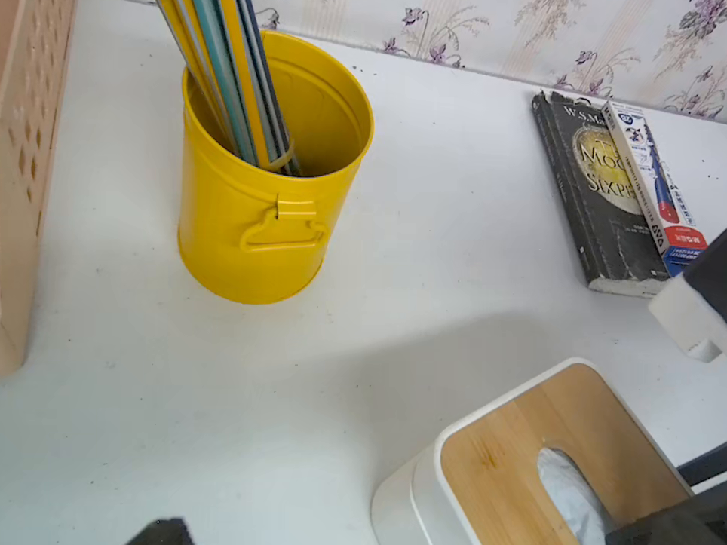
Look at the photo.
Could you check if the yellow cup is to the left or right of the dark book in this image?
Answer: left
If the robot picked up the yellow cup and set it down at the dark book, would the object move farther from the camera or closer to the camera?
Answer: farther
